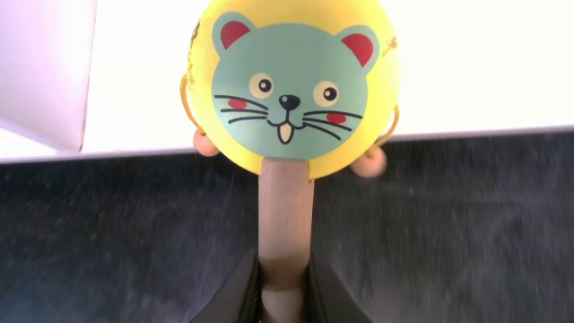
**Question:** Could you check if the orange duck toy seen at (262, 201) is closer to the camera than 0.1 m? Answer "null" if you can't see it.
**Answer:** null

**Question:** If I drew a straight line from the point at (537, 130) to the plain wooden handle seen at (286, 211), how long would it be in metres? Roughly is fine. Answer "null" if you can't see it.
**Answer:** 0.20 m

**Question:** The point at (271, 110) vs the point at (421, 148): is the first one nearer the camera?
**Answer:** yes

